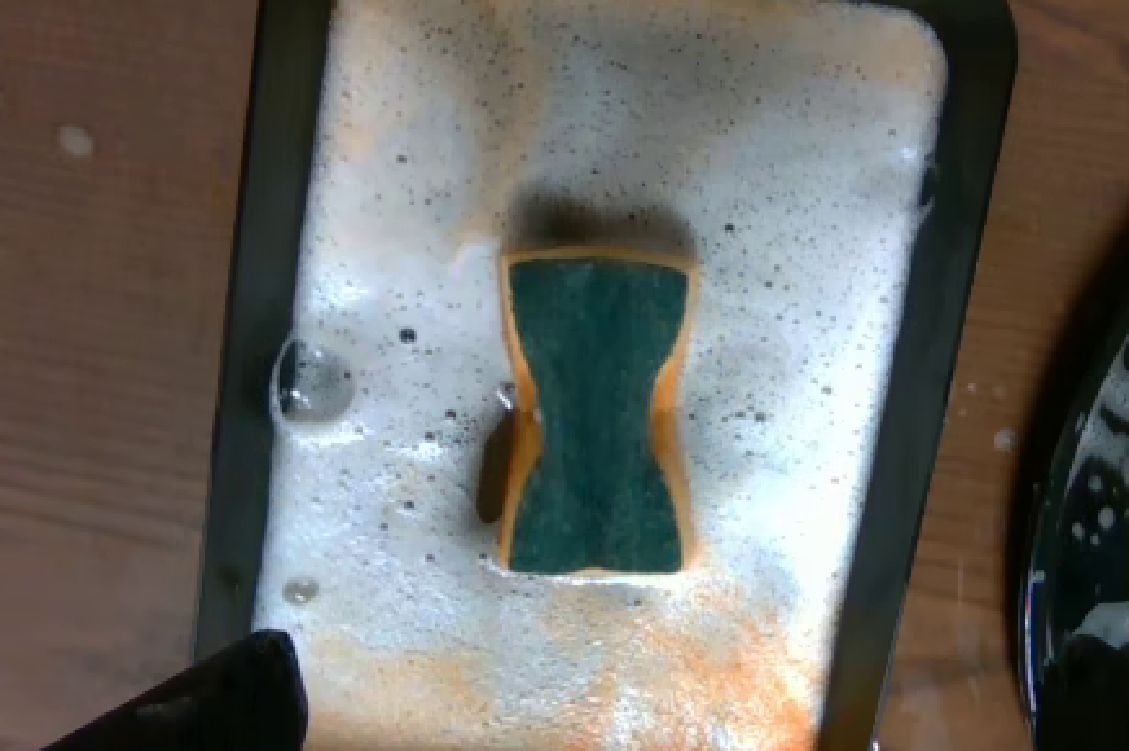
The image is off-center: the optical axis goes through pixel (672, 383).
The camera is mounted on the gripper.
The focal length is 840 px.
Q1. Give me the signed offset of the sponge from the camera along each of the axes x right, y down, z forward, in centimeters.
A1. (-2.2, 0.9, 22.7)

